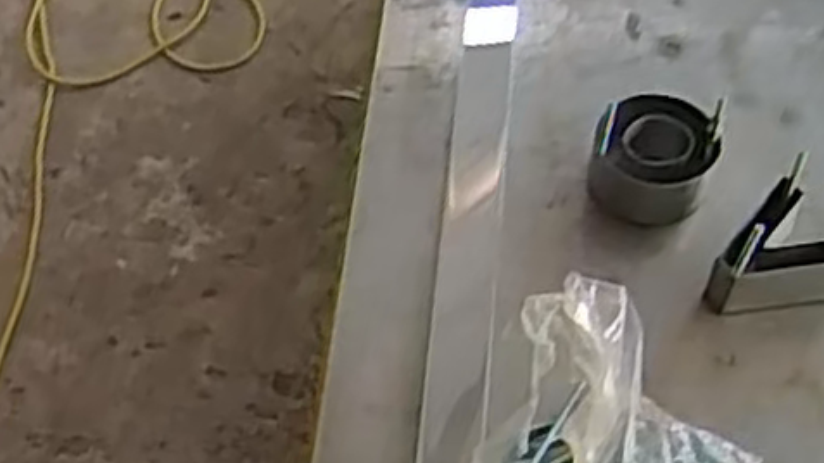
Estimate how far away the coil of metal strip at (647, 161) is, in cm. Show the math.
Opposite edges: (588, 158), (719, 158)
Real span ≈ 5.9 cm
Apparent span = 719 - 588 = 131 px
Focal length ≈ 1210 px
Depth = focal length · real span / apparent span = 1210 · 5.9 / 131 = 54.5 cm
